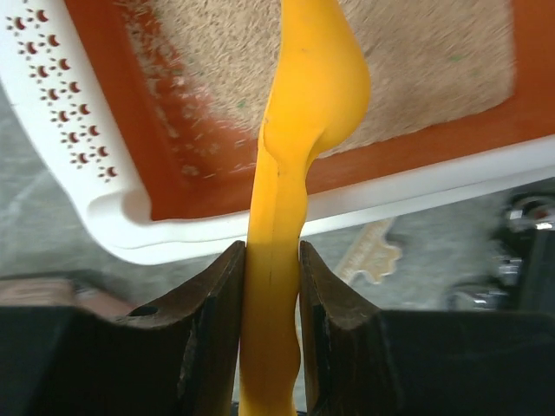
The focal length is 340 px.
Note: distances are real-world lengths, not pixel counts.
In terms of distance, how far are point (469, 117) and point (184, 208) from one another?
26.1 centimetres

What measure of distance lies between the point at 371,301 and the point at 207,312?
326 mm

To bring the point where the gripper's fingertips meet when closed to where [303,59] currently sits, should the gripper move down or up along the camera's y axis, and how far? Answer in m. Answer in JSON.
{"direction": "up", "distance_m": 0.076}

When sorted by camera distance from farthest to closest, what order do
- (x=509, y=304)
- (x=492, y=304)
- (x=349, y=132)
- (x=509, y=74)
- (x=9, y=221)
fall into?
1. (x=9, y=221)
2. (x=492, y=304)
3. (x=509, y=304)
4. (x=509, y=74)
5. (x=349, y=132)

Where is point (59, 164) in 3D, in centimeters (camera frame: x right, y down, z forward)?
(-17.2, -3.2, 25.8)

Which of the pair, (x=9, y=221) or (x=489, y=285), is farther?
(x=9, y=221)

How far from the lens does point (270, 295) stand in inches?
4.94

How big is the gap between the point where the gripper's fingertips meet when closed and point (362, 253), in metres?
0.216

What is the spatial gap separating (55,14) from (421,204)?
27.5 cm

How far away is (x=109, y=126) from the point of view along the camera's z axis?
0.252 meters

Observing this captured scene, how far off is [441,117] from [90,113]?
27.7cm

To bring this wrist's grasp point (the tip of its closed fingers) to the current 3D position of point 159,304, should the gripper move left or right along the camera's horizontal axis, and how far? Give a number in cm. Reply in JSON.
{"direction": "left", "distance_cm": 2.4}

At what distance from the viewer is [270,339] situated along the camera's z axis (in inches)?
4.78

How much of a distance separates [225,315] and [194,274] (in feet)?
1.060

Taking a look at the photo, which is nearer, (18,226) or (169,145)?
(169,145)

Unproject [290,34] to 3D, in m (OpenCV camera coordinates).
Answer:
(0.003, -0.068, 0.134)

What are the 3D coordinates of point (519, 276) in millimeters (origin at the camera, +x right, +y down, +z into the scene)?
(194, 57, 277)

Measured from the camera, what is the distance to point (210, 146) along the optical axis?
33.8 cm

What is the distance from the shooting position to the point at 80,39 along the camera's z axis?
24.0cm

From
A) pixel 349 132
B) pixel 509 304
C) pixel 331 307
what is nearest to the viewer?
pixel 331 307

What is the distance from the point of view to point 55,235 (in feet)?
1.378

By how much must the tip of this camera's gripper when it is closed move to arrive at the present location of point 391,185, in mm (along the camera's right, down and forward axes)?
(57, -29, 14)

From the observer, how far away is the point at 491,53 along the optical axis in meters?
0.263

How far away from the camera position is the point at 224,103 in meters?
0.320

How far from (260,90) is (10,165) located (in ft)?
1.057

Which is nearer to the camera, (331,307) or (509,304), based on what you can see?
(331,307)

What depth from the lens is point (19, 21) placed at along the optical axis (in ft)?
0.757
